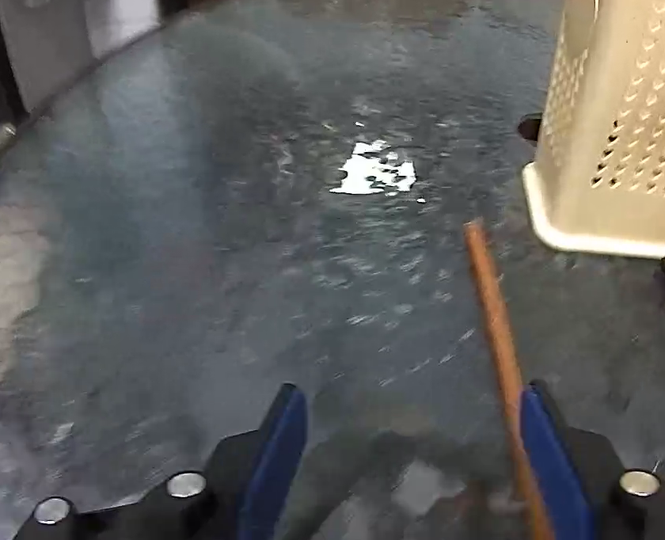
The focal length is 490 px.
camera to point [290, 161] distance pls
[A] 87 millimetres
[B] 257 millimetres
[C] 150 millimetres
B
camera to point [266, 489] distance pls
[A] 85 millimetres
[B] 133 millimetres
A
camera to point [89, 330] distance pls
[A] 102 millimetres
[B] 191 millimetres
B
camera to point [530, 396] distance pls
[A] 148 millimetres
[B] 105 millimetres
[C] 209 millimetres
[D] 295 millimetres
B
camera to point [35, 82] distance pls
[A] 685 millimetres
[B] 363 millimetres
A
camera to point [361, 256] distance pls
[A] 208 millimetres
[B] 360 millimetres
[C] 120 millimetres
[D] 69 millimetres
A
